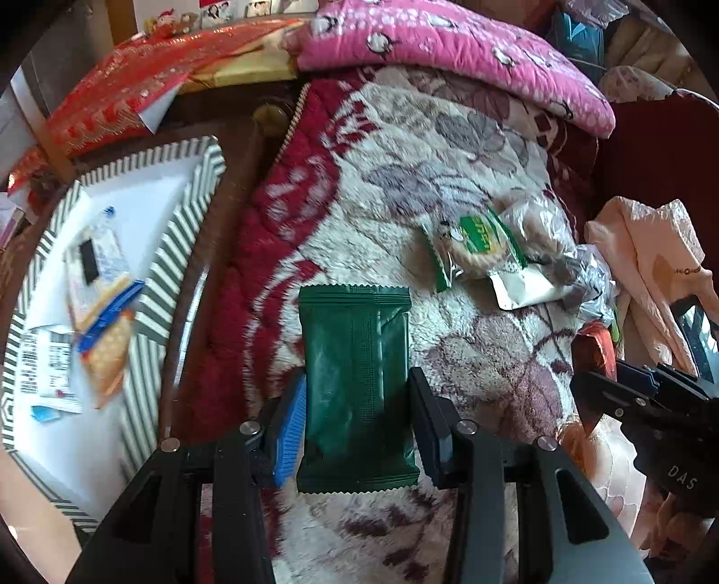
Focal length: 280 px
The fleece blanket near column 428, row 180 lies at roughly 25.3 cm from the camera.
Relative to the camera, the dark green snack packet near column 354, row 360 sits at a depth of 11.4 cm.
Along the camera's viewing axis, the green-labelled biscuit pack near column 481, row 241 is 18.1 cm out.
